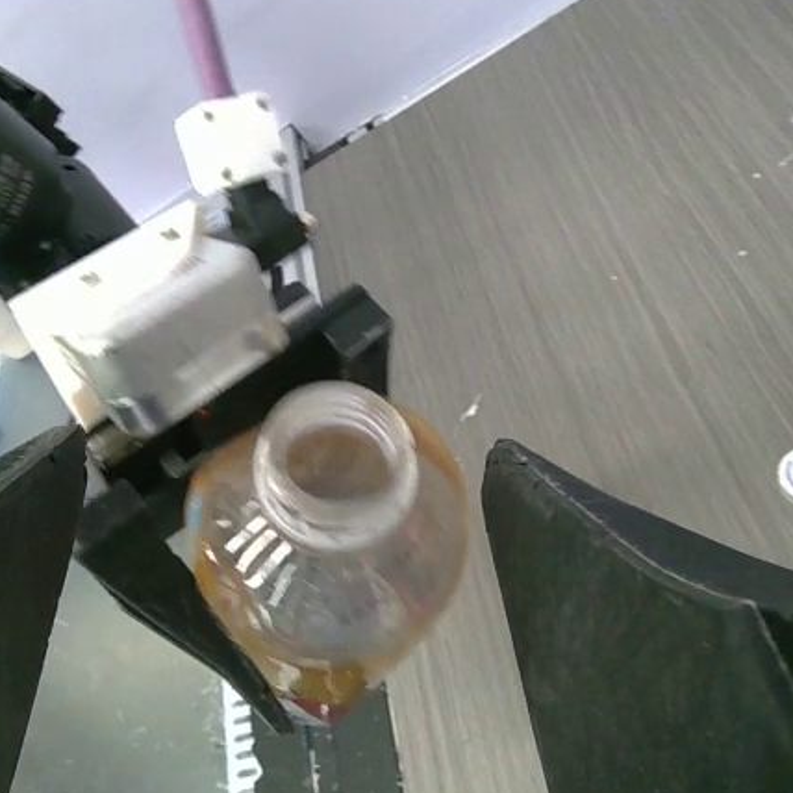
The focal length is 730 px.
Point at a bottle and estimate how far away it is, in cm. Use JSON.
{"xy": [330, 516], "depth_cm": 14.8}
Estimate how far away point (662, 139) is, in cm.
49.1
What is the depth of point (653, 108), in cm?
50.7
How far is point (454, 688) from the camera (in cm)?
41.9
